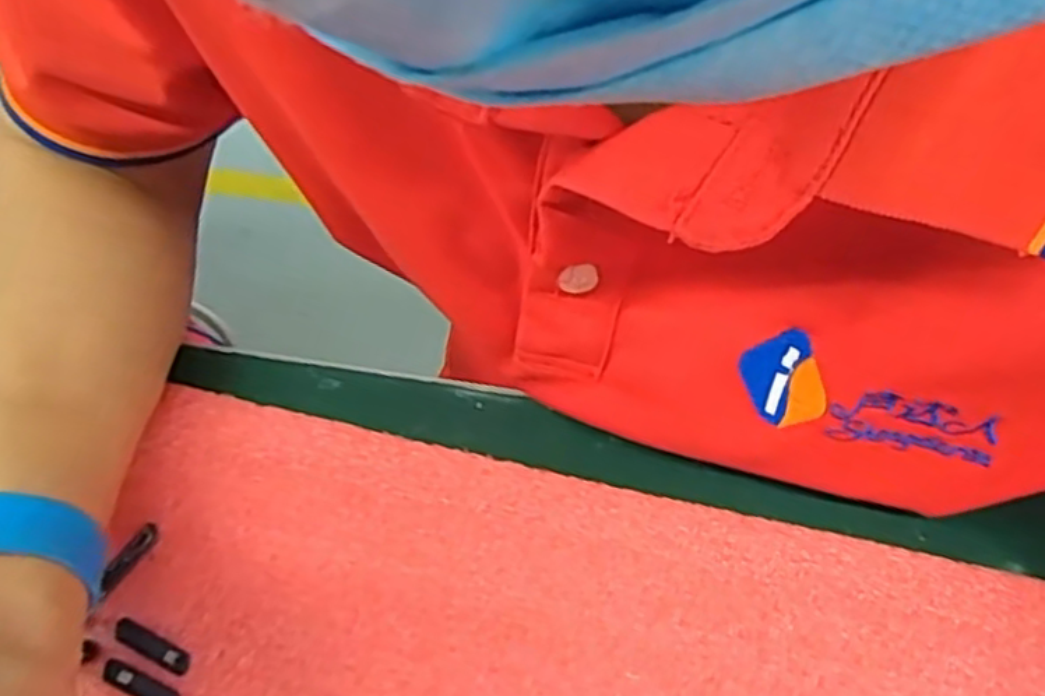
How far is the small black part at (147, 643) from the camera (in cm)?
25.8
